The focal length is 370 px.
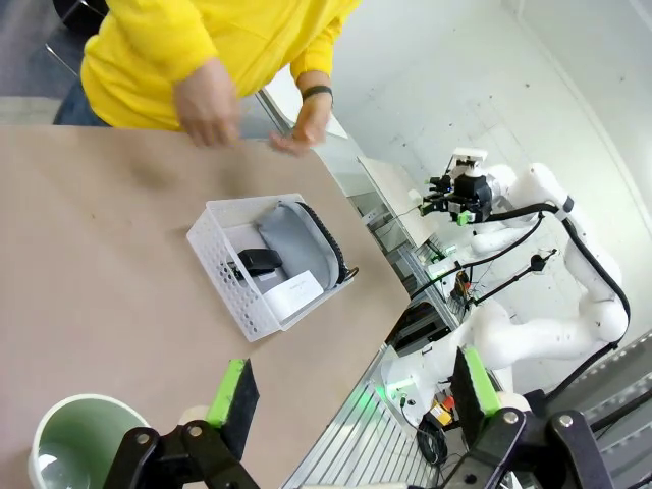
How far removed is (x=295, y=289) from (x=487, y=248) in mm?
1540

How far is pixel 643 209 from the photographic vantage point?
2.428 m

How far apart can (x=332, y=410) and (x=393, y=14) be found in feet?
9.524

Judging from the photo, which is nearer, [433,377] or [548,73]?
[433,377]

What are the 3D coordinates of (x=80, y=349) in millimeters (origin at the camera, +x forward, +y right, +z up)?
(322, -262, -106)

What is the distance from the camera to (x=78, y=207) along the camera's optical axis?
40.5 cm

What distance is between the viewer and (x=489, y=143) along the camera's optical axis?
121.39 inches

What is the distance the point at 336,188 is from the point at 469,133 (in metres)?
2.545

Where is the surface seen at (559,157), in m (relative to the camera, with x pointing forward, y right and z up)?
(2.794, 2.103, 0.838)

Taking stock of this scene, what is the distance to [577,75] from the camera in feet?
8.039

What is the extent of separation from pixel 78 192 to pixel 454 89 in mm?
3430

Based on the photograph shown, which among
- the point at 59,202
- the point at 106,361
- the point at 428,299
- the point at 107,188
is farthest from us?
the point at 428,299

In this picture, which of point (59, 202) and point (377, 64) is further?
point (377, 64)

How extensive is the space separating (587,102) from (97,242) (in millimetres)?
3555

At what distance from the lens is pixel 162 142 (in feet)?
2.005

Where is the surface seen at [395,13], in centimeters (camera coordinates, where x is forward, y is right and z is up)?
(247.3, 54.7, 187.6)

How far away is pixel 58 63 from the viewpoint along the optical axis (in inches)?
62.09

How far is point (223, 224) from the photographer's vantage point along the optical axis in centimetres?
61.2

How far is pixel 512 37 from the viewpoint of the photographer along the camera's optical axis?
273.8 centimetres

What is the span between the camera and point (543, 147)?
112.37 inches

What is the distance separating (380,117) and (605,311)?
3147 millimetres

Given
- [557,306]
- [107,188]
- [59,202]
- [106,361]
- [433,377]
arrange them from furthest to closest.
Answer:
[557,306] > [433,377] > [107,188] > [59,202] > [106,361]
